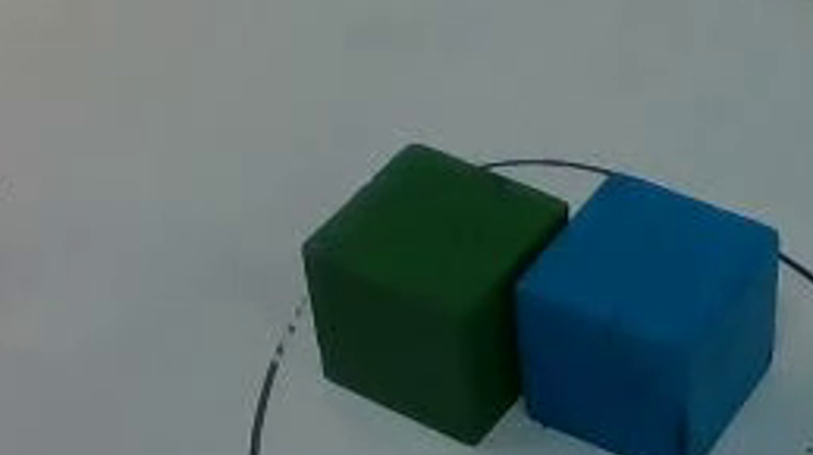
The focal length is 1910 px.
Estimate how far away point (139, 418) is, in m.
0.512
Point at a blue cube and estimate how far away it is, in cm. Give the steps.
Position in the image: (648, 309)
Edge pixels: (595, 444), (693, 200)
Apparent size = √((693 - 595)² + (444 - 200)²) = 263 px
True size ≈ 6.8 cm
Depth = focal length × true size / apparent size = 1910 × 6.8 / 263 = 49.4 cm
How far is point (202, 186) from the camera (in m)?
0.576
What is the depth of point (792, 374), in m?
0.522
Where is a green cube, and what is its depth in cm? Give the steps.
Position in the image: (415, 262)
Edge pixels: (379, 402), (470, 165)
Apparent size = √((470 - 379)² + (402 - 165)²) = 254 px
True size ≈ 6.6 cm
Depth = focal length × true size / apparent size = 1910 × 6.6 / 254 = 49.6 cm
